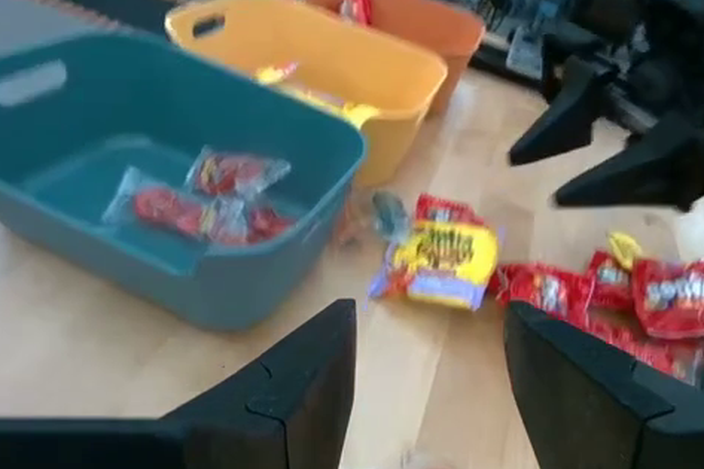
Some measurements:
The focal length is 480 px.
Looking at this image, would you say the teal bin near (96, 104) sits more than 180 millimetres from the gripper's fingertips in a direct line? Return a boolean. True
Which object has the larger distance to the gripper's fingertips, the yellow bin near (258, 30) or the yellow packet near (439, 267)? The yellow bin.
